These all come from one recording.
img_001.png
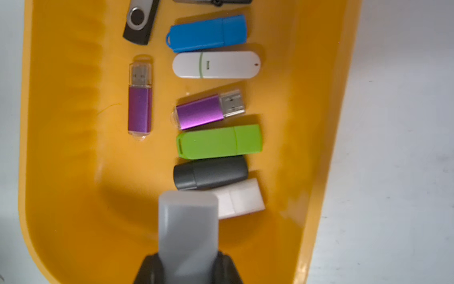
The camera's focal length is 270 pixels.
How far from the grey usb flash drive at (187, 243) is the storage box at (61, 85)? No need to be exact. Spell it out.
Fourteen centimetres.
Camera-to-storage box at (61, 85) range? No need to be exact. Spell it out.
Sixteen centimetres.
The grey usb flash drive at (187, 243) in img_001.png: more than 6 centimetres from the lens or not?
Yes.
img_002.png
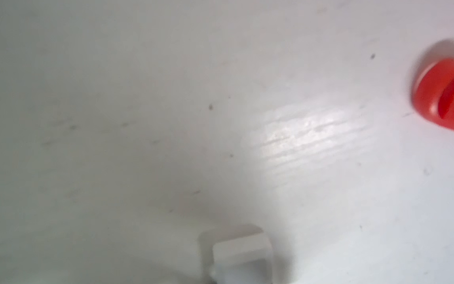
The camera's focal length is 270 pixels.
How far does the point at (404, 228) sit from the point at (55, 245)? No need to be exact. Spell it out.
Eleven centimetres.
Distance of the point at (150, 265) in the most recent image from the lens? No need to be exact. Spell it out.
Eight centimetres.
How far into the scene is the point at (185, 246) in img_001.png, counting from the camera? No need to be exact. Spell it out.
Nine centimetres.
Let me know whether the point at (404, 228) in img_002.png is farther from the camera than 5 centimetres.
Yes.
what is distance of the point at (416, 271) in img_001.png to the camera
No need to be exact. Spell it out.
Twenty centimetres.
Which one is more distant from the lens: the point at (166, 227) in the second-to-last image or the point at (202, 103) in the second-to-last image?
The point at (202, 103) in the second-to-last image.
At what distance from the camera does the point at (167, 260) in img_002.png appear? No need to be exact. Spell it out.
Eight centimetres.
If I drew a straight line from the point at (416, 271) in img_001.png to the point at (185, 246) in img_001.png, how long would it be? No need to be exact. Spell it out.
Eighteen centimetres.
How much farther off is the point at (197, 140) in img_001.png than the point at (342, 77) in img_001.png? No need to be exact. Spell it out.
Six centimetres.
